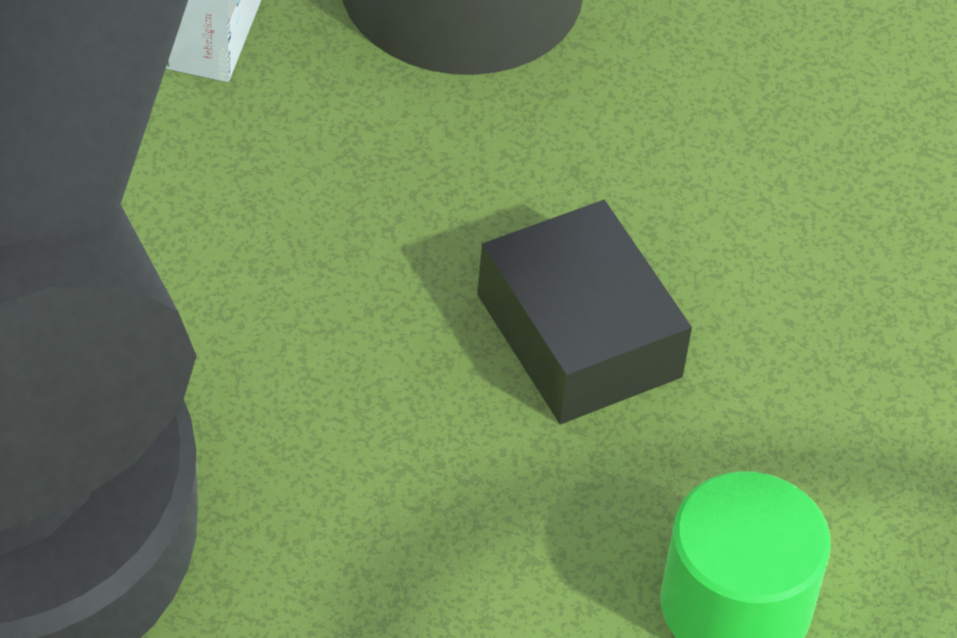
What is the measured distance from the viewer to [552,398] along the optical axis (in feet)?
2.665

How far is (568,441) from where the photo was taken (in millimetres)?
811

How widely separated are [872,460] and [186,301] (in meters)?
0.197

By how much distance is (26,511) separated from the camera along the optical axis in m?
0.702

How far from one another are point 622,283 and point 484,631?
4.29 inches

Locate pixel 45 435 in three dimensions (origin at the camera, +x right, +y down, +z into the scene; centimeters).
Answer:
(-10.0, 2.7, 68.2)

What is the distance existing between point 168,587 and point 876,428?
0.668 ft

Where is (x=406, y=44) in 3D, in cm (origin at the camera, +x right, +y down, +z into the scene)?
(-2.2, -8.3, 88.8)

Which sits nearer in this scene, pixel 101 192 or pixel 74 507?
pixel 101 192

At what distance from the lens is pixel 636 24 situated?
90.9 cm

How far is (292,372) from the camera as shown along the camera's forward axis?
0.820 meters

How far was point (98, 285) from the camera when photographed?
25.56 inches

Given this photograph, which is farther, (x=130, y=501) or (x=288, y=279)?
(x=288, y=279)

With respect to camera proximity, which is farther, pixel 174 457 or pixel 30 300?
pixel 174 457

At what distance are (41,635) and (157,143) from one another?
193 millimetres

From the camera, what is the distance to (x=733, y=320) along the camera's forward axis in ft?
2.757

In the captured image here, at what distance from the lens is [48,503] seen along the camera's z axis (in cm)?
70.3
